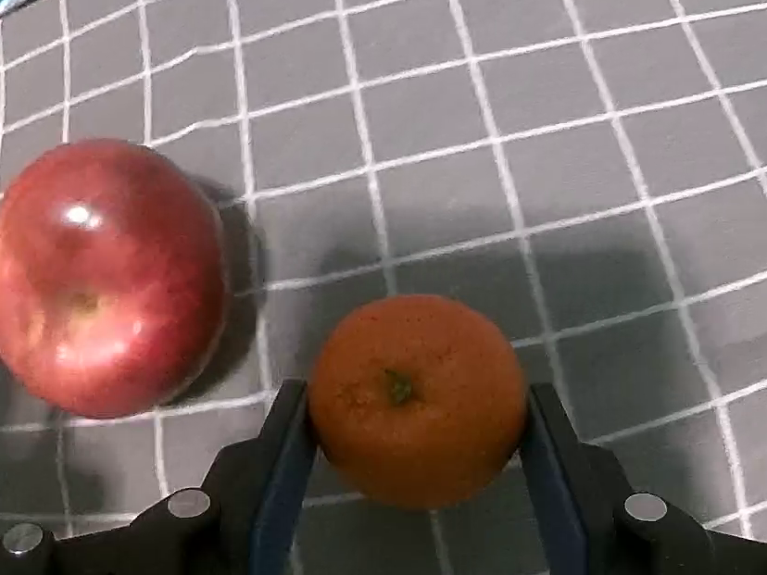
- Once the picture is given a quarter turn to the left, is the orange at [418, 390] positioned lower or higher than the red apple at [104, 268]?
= higher
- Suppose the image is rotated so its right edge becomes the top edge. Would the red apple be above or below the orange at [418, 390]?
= below
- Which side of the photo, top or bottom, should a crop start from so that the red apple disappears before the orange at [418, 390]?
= top
